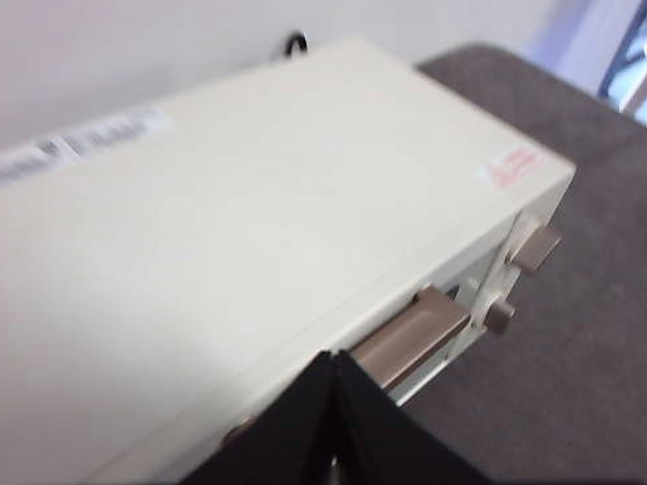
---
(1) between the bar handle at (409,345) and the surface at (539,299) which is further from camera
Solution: The surface at (539,299).
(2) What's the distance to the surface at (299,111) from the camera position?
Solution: Roughly 0.390 meters.
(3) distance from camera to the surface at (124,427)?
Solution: Roughly 0.225 meters.
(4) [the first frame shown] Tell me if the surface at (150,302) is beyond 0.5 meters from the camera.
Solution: No.
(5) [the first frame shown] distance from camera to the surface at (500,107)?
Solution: Roughly 0.827 meters.
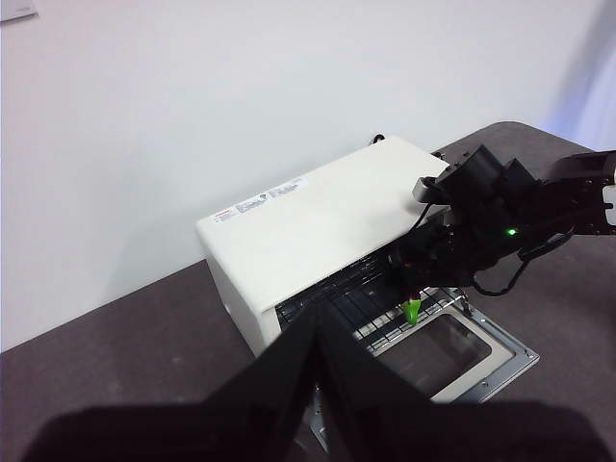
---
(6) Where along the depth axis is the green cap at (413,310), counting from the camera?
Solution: Roughly 0.625 meters.
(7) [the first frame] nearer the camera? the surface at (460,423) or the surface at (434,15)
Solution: The surface at (460,423).
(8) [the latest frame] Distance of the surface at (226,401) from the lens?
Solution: Roughly 0.078 meters.
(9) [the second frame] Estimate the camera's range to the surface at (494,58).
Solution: Roughly 1.013 meters.
